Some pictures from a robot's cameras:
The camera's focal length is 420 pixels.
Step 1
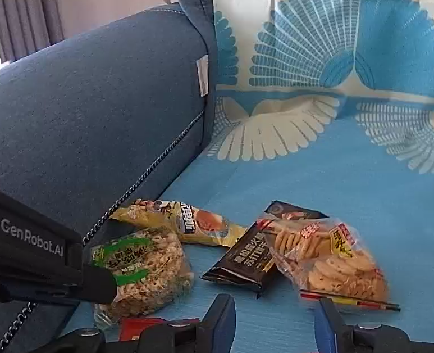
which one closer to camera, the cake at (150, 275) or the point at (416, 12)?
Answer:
The cake at (150, 275)
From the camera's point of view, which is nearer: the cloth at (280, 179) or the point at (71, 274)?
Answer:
The point at (71, 274)
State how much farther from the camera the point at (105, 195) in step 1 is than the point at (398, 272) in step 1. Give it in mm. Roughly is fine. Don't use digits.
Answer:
Sixty-four millimetres
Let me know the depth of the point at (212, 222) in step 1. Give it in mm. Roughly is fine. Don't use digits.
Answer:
Three hundred fifty-four millimetres
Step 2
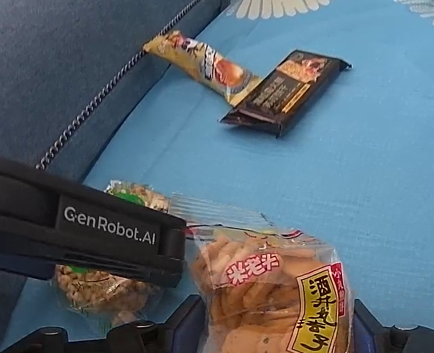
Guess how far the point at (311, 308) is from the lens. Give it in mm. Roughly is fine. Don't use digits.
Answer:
One hundred nineteen millimetres
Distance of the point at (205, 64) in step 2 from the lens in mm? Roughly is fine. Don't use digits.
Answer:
Three hundred forty-seven millimetres
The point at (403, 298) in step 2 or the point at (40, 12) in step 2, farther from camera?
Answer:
The point at (40, 12) in step 2
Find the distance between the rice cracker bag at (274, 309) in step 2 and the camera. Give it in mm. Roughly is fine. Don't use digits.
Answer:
One hundred twenty-three millimetres
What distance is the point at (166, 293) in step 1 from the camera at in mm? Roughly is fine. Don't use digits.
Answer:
Two hundred ninety-seven millimetres
